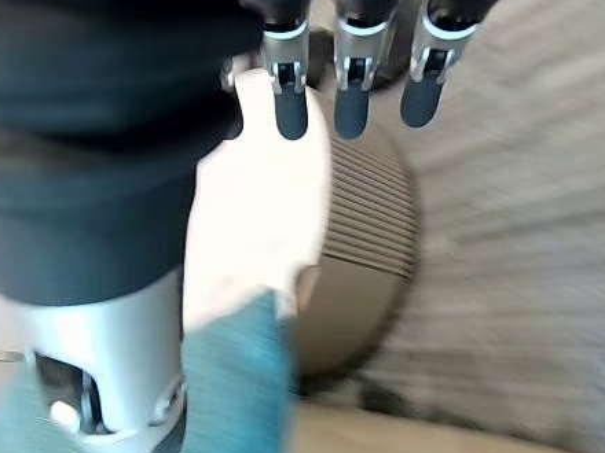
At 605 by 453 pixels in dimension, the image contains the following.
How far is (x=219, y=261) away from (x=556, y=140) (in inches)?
22.01

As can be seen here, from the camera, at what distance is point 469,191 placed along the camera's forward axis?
757 millimetres

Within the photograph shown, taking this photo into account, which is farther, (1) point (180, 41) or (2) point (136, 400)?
(2) point (136, 400)

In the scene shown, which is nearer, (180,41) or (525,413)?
(180,41)

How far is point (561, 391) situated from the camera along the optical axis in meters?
0.603

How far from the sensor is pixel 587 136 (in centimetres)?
66.8

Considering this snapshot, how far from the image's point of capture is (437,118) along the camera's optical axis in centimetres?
83.6

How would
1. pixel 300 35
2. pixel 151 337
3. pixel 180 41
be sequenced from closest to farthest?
pixel 180 41
pixel 151 337
pixel 300 35

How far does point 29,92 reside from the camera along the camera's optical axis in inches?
1.76

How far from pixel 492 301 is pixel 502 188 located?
0.181 m

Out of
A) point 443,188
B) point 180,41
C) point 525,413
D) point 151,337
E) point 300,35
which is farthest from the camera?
point 443,188

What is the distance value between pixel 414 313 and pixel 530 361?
0.597 feet

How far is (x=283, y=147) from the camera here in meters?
0.686

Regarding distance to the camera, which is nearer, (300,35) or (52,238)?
(52,238)

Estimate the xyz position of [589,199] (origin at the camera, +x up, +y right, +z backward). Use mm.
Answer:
(38, 400, -645)

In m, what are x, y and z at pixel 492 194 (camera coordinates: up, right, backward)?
(0.053, 0.306, -0.731)

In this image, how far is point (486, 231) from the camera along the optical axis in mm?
722

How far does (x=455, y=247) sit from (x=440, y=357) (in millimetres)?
180

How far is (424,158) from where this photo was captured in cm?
83.3

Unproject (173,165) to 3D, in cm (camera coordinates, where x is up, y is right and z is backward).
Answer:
(0.8, -1.8, -5.8)

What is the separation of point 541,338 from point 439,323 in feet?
0.471

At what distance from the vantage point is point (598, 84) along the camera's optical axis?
2.215 ft

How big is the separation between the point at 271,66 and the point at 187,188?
9.4 cm
